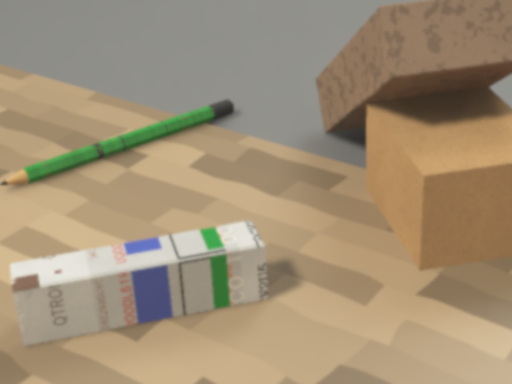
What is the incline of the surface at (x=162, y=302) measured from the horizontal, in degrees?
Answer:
90 deg
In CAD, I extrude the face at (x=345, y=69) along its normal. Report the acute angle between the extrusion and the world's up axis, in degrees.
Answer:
90 deg
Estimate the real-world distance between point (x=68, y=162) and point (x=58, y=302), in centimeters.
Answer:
11.5 cm
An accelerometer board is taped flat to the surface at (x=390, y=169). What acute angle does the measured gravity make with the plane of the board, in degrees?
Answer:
0 deg
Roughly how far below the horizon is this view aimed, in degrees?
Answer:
30 deg
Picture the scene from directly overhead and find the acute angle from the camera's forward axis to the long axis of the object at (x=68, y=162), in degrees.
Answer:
56 deg
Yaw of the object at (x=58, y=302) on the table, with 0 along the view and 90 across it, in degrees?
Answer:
76 deg
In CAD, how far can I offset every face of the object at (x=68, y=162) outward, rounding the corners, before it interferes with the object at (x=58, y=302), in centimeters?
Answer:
9.0 cm
